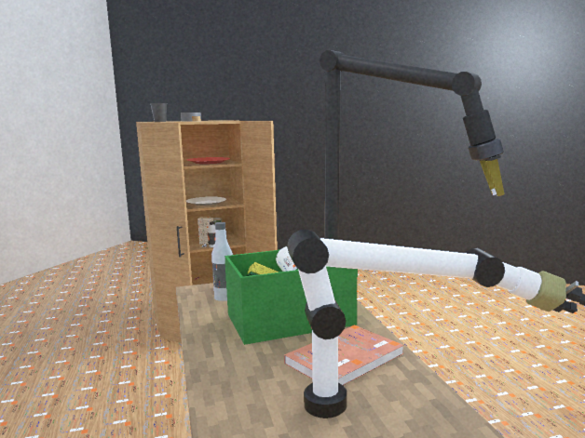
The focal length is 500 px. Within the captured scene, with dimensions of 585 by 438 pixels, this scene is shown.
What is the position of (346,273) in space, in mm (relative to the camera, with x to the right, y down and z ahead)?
(136, 139, 1255)

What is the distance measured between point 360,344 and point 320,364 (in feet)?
0.87

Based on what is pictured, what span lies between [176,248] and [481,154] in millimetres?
1885

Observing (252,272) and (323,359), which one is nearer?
(323,359)

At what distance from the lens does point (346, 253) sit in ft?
2.84

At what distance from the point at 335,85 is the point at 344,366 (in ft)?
2.47

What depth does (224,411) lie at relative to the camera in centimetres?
93.6

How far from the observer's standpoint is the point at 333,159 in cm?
141.3

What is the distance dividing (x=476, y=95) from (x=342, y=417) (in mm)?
767

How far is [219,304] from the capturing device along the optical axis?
146.7 cm

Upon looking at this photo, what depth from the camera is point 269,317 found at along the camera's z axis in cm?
121.2

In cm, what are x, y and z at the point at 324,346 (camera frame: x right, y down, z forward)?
(5.8, 22.8, 88.6)

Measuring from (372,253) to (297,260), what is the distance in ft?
0.46

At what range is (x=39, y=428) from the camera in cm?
207.8

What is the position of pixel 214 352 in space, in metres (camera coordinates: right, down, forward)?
(-0.181, 0.313, 1.170)

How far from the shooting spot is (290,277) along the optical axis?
3.965ft

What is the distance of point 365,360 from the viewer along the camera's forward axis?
106.3 cm

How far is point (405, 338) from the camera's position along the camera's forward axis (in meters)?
2.75

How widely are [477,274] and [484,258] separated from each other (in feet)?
0.11
